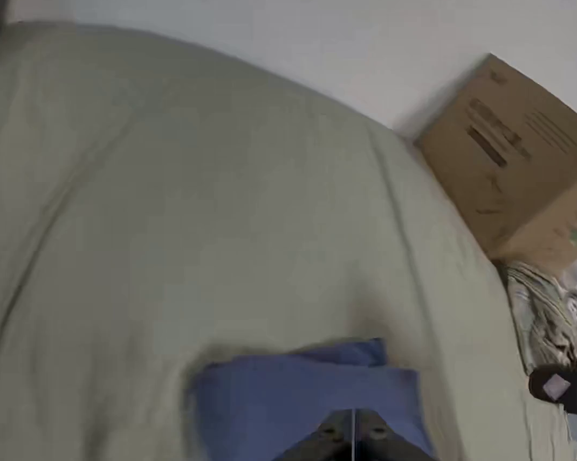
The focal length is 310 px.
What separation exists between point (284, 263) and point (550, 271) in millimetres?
1114

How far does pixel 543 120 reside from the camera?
66.1cm

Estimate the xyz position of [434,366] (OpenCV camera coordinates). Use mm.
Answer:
(193, 180, 347)

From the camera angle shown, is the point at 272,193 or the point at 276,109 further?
the point at 276,109

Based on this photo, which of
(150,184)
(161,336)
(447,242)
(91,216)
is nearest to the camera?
(161,336)

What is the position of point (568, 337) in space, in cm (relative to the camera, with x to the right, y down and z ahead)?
(73.3, 25.8, 53.5)

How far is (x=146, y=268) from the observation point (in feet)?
0.92

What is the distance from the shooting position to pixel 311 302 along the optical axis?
33.8 centimetres

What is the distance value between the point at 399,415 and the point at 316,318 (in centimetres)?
13.8

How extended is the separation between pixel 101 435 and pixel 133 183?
10.77 inches

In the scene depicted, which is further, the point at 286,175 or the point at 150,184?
the point at 286,175

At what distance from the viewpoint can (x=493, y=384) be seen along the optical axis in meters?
0.38

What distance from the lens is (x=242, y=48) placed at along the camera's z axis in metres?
0.84

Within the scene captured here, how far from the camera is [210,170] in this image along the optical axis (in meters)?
0.43

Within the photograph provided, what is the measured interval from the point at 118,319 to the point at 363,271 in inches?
12.37

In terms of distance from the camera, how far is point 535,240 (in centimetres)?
70.7

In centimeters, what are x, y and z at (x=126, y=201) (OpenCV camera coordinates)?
(-18.4, -3.8, 32.4)

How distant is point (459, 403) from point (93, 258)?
465 mm

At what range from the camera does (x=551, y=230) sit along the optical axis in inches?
26.71

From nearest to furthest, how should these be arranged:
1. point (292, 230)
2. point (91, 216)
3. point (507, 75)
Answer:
point (91, 216), point (292, 230), point (507, 75)

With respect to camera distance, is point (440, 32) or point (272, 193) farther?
point (440, 32)

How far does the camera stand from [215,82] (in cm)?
67.2

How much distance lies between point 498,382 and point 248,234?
0.47 metres
